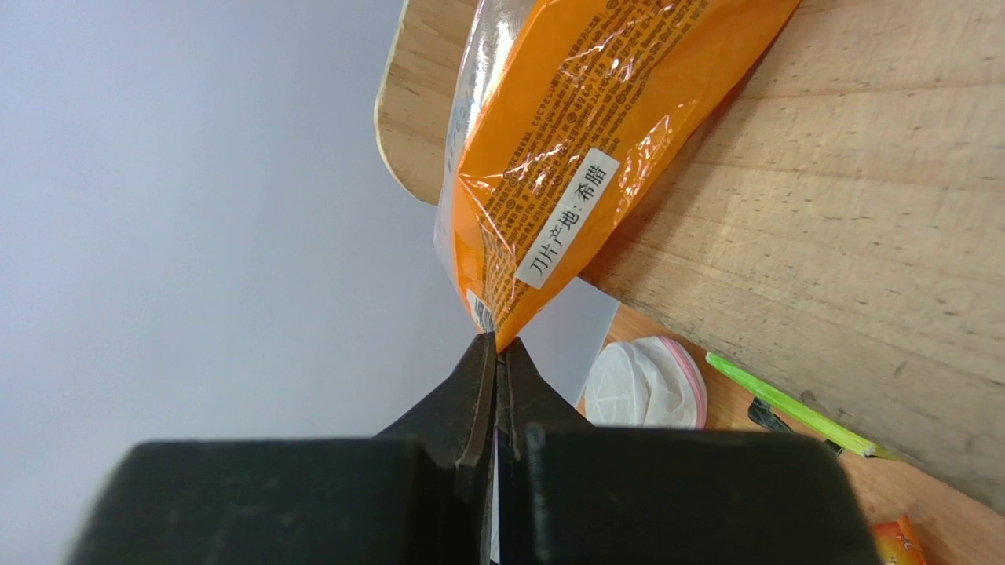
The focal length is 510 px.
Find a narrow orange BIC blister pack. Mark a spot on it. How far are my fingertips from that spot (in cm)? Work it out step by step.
Where the fingertips would meet: at (493, 339), depth ≈ 14.9 cm
Narrow orange BIC blister pack: at (623, 71), depth ≈ 10.2 cm
Ahead = object depth − fingertip depth = 10.2 − 14.9 = -4.7 cm
Right of the fingertips ≈ 2.6 cm
Down from the fingertips ≈ -5.9 cm
Total distance = √(ahead² + right² + down²) = √((-4.7)² + 2.6² + (-5.9)²) = 8.0 cm
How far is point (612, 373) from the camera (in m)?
0.657
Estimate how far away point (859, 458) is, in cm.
44.5
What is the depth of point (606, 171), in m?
0.109
